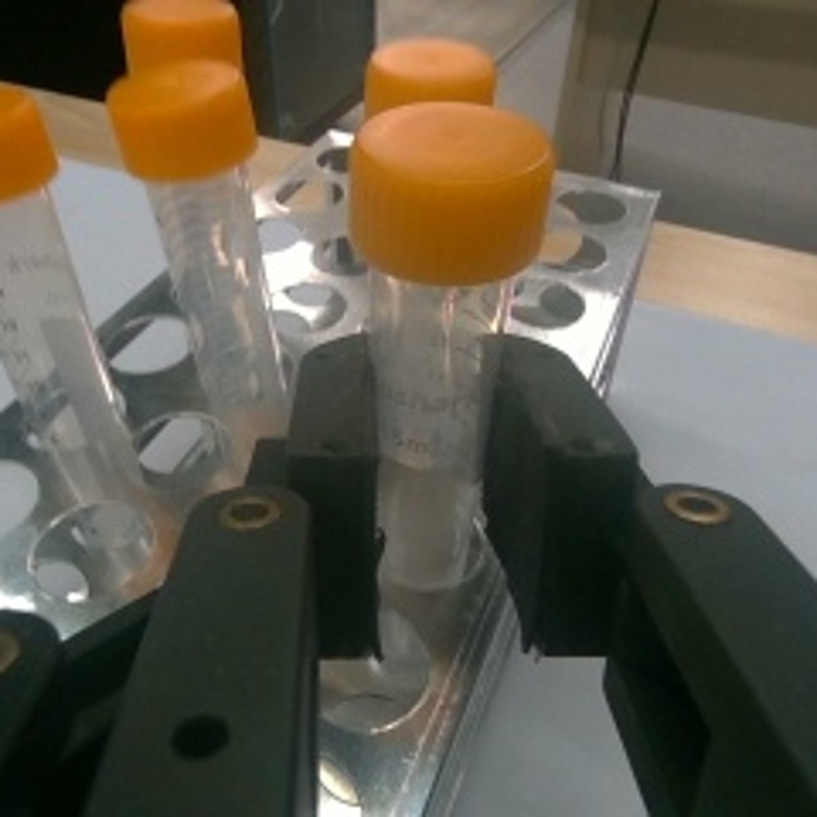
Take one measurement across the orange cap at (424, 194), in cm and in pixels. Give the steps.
Real size ~ 1.9 cm
Edges: (352, 194), (549, 194)
Apparent size = 549 - 352 = 197 px
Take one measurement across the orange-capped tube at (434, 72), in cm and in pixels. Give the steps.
Real size ~ 2.0 cm
Edges: (365, 80), (494, 66)
Apparent size = sqrt((494 - 365)**2 + (80 - 66)**2) = 130 px
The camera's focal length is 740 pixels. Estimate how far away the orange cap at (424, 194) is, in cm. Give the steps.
Distance = focal length * real size / apparent size = 740 * 1.9 / 197 = 7.1 cm
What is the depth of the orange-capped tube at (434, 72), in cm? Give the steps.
Distance = focal length * real size / apparent size = 740 * 2.0 / 130 = 11.4 cm
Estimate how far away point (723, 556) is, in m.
0.066
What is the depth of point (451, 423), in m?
0.090
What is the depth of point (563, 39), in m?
2.580
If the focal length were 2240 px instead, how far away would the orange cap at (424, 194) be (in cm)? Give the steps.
Distance = focal length * real size / apparent size = 2240 * 1.9 / 197 = 21.6 cm
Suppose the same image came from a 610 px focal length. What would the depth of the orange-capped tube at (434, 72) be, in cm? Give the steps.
Distance = focal length * real size / apparent size = 610 * 2.0 / 130 = 9.4 cm
